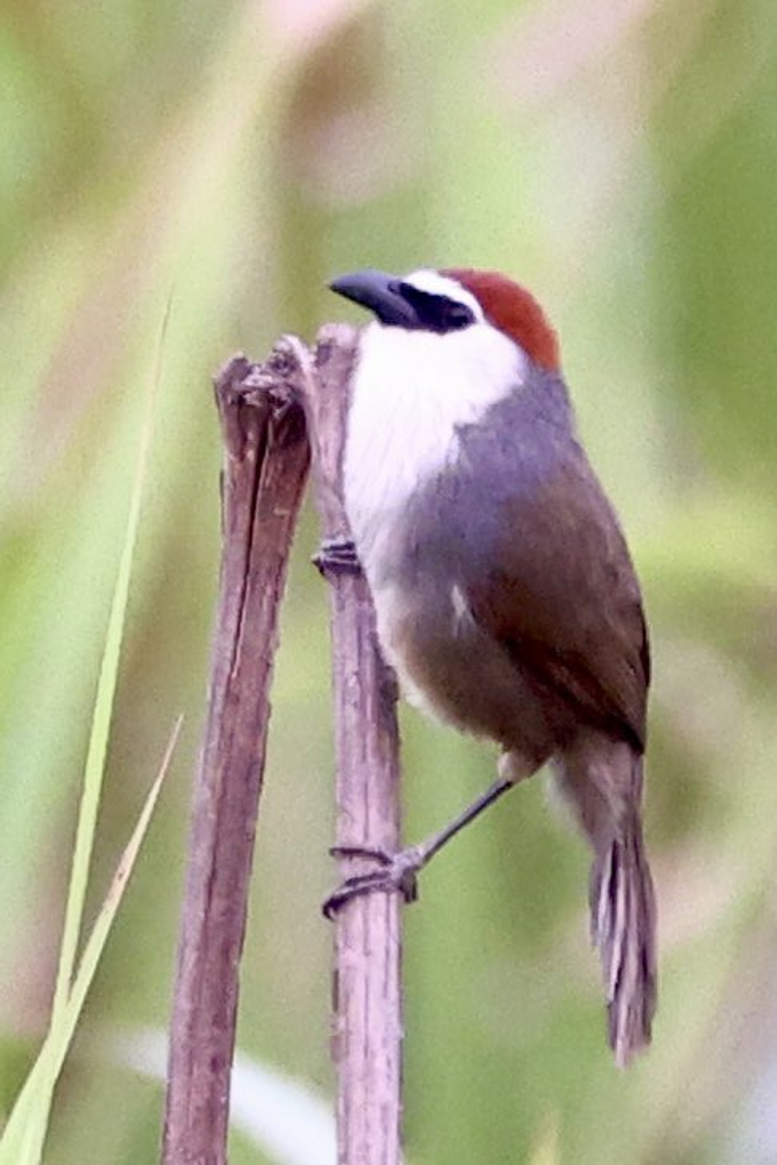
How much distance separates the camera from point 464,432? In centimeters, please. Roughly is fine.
55 cm
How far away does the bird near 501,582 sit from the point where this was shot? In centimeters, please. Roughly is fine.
56 cm
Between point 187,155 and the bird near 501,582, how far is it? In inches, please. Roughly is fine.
4 in
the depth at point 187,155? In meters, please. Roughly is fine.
0.58 m
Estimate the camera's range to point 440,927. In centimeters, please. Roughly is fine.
58 cm
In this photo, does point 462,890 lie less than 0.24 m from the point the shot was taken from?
no
